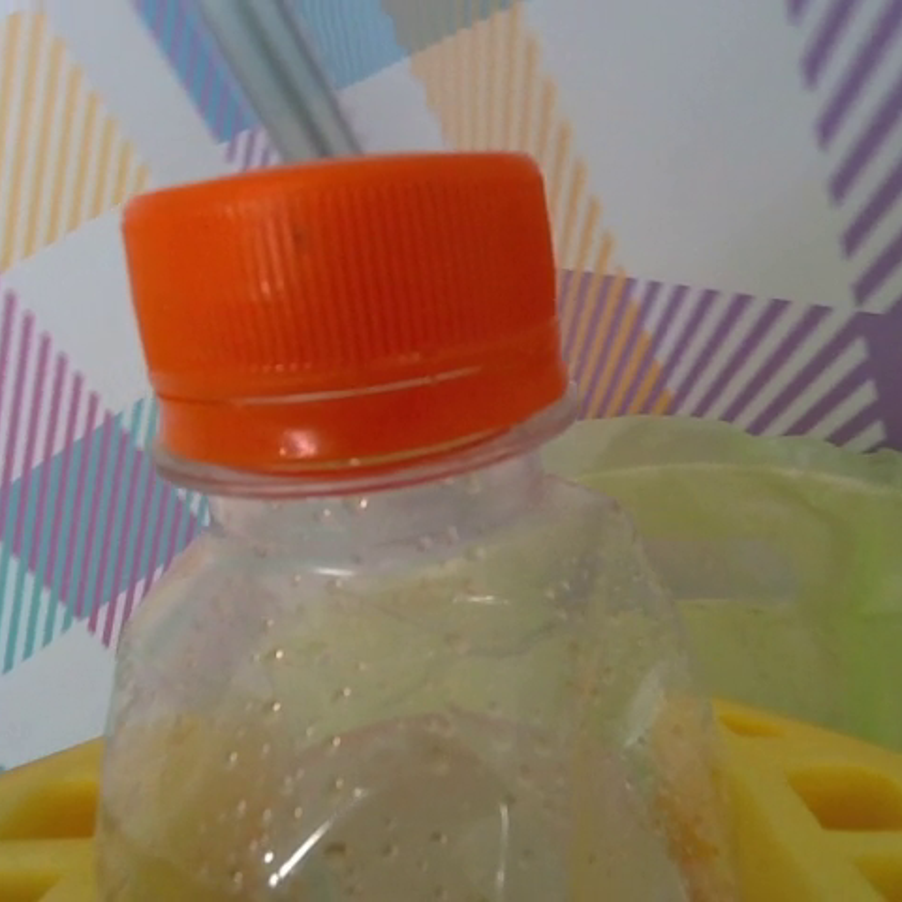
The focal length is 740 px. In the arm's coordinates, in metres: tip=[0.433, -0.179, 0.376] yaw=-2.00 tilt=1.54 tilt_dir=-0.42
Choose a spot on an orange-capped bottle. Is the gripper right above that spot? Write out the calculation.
Orange-capped bottle: at (401, 564)
Going straight down, the gripper lands at: (459, 732)
Offset right in the image ≈ 0.008 m (measured in the arm's xy plane; from this camera angle, the point appears left of the landing spot)
Offset up in the image ≈ -0.008 m (measured in the arm's xy plane; from this camera angle, the point appears above the landing spot)
Image right, in the arm's axes = (cos(yaw), sin(yaw)) = (cos(-2.00), sin(-2.00)) = (-0.416, -0.909)
Image up, in the arm's axes = (-sin(yaw), cos(yaw)) = (0.909, -0.416)
Move = offset right × image right + offset up × image up = 0.008 × (-0.416, -0.909) + (-0.008) × (0.909, -0.416) = (-0.011, -0.004) m
New position = tip + move = (0.433, -0.179) + (-0.011, -0.004) = (0.422, -0.183) m
Length of the move = √((-0.011)² + (-0.004)²) = 0.012 m
Lined up (within 0.02 m)? 0.012 < 0.02, so yes
